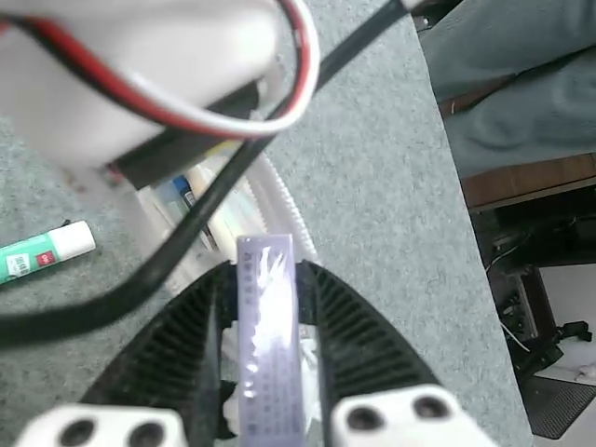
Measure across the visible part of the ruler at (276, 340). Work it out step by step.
Physical size ≈ 1.8 cm
Opposite edges: (238, 341), (299, 340)
Size in the image = sqrt((299 - 238)^2 + (341 - 340)^2) = 61 px
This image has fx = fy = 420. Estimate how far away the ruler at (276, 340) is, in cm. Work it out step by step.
Depth = focal length * physical size / size in the image = 420 * 1.8 / 61 = 12.4 cm
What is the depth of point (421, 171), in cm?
43.7
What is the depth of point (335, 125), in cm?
38.6
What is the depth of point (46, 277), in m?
0.249
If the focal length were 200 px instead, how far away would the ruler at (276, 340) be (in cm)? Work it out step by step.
Depth = focal length * physical size / size in the image = 200 * 1.8 / 61 = 5.9 cm
